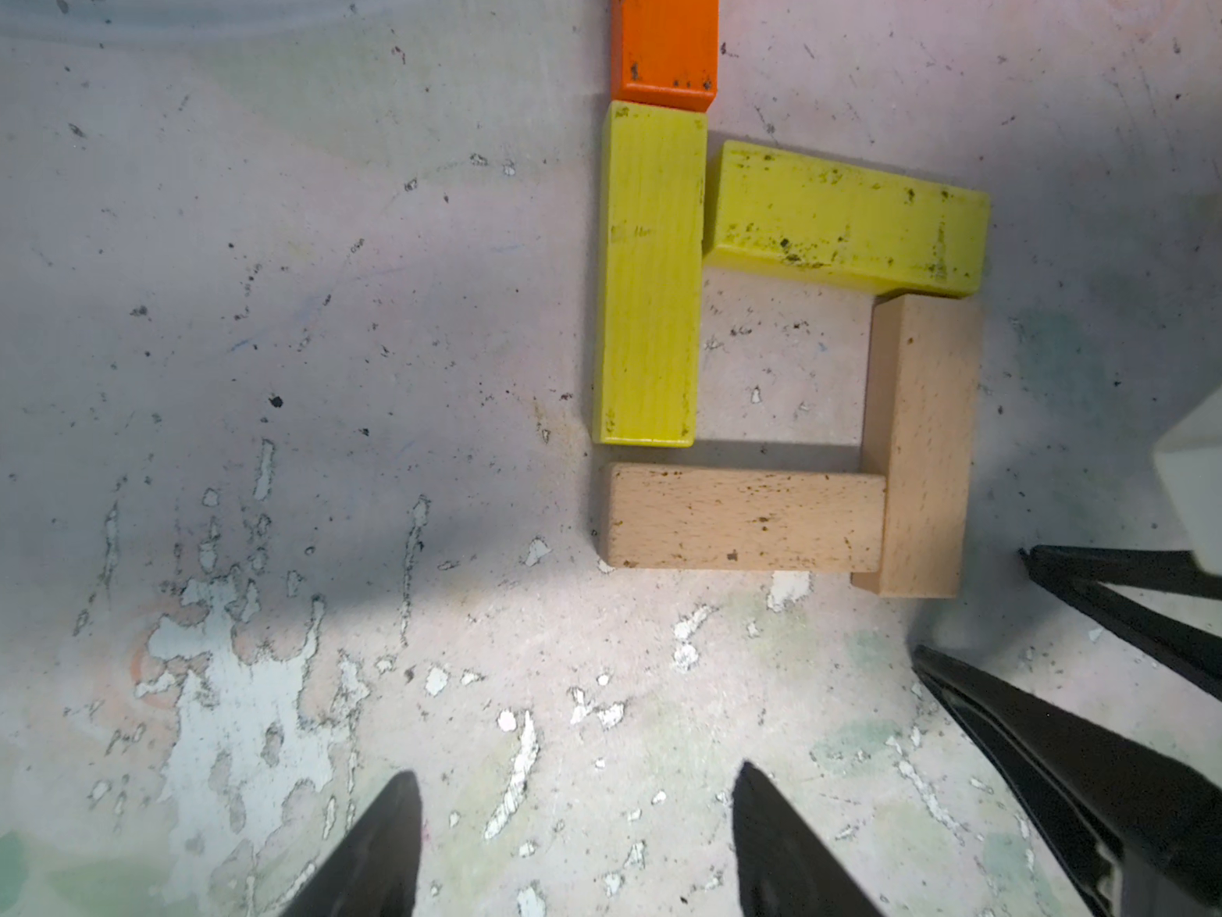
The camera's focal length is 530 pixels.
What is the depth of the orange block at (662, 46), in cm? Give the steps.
Actual span ≈ 3.0 cm
Endpoints: (612, 46), (718, 46)
Span in the image = 718 − 612 = 106 px
Distance from the camera = focal length × actual span ÷ span in the image = 530 × 3.0 ÷ 106 = 15.0 cm
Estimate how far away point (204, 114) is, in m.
0.142
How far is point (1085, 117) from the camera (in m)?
0.182
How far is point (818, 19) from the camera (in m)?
0.165
